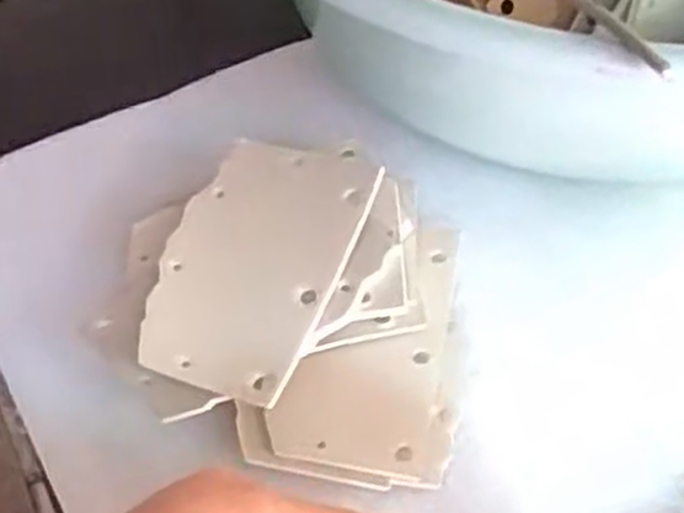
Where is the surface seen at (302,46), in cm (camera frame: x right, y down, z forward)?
(-1.6, -8.3, 36.8)

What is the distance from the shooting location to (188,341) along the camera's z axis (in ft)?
0.874

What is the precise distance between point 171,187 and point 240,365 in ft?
0.260

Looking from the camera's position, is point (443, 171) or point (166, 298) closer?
point (166, 298)

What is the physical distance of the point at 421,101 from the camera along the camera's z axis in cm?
31.7

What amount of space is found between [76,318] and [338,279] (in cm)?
8.1

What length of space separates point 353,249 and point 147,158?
3.63 inches

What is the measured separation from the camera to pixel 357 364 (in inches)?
10.92

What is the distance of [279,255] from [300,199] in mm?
21

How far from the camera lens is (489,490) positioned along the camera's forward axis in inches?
10.41

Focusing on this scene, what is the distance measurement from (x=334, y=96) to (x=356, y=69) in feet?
0.043

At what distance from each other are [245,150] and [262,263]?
0.151ft

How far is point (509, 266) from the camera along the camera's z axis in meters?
0.298

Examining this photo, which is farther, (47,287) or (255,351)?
(47,287)

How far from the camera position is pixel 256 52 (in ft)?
1.204

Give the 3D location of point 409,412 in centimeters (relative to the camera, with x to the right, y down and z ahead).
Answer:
(1.9, 4.5, 27.1)

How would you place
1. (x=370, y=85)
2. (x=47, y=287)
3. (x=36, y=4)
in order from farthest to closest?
(x=36, y=4)
(x=370, y=85)
(x=47, y=287)

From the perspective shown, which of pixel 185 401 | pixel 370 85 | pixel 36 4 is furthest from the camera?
pixel 36 4

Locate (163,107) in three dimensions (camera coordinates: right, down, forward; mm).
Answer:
(-67, -55, 350)

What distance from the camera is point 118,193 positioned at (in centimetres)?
31.8

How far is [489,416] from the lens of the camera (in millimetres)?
275

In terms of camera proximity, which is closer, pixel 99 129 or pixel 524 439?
pixel 524 439

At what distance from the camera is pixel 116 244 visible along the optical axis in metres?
0.301
